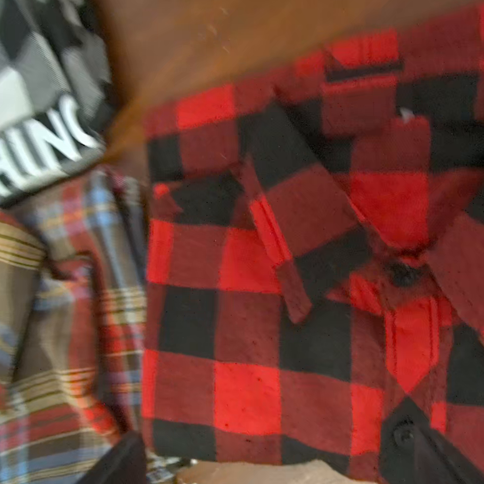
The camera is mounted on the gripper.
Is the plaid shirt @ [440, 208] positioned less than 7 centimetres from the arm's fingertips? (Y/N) N
